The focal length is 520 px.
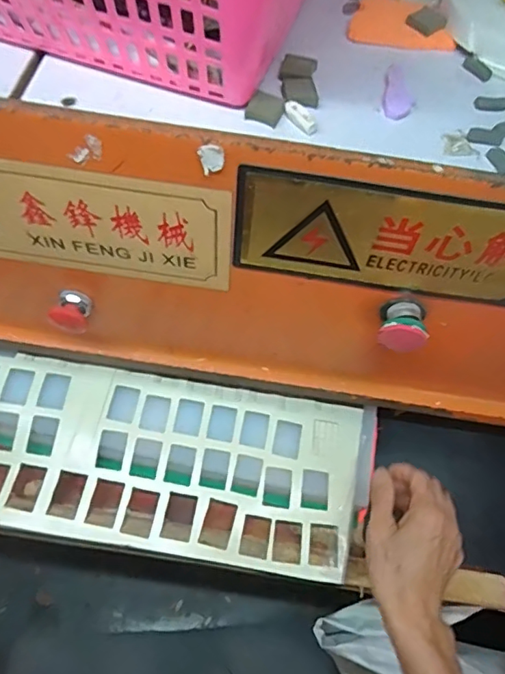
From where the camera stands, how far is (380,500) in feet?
1.62

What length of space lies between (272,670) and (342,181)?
1.27 m

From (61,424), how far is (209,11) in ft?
1.49

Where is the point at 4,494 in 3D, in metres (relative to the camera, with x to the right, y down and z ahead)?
(-0.268, 0.171, 0.567)

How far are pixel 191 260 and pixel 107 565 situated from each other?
4.049 feet

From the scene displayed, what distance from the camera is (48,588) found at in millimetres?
1400

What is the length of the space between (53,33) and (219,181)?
0.15 m

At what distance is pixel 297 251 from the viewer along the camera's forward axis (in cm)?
41.6

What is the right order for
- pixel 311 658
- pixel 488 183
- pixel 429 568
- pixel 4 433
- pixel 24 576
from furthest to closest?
pixel 24 576, pixel 311 658, pixel 4 433, pixel 429 568, pixel 488 183

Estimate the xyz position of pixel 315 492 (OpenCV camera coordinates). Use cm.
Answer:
(7.0, 17.2, 58.1)

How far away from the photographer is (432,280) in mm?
422

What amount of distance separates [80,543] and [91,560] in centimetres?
97.8

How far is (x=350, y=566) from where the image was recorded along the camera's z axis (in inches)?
22.39

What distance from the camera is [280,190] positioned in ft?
1.19

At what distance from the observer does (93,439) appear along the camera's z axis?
1.942 ft

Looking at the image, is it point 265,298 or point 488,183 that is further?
point 265,298

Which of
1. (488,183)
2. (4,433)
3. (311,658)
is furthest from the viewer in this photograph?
(311,658)

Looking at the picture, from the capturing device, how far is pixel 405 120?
0.38m

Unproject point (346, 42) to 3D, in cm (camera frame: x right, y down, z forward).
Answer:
(7.4, -23.2, 41.4)

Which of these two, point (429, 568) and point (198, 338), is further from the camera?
point (198, 338)

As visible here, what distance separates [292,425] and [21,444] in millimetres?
309

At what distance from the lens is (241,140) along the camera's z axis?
0.34 metres

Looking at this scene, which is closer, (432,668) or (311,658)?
(432,668)
